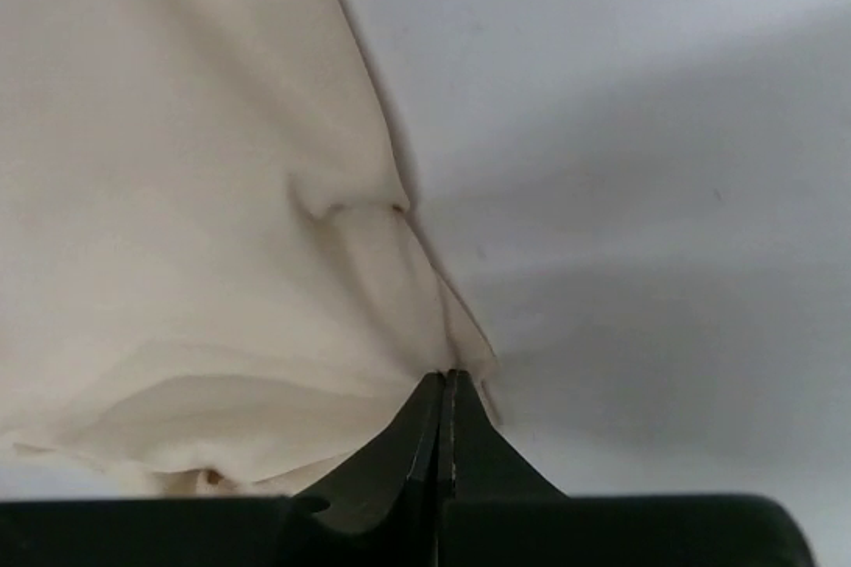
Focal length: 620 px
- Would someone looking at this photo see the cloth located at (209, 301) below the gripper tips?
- no
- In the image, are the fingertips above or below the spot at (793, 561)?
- above
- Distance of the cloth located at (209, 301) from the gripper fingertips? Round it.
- approximately 0.08m
